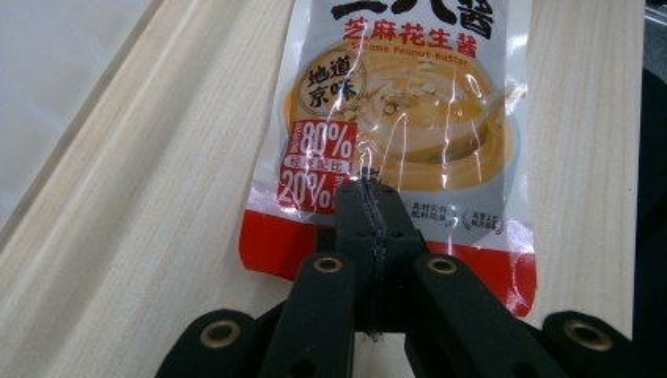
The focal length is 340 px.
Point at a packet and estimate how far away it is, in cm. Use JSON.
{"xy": [398, 111], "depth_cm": 10.8}
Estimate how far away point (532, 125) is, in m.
0.132
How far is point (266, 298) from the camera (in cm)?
10.6
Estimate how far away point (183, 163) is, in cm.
11.6
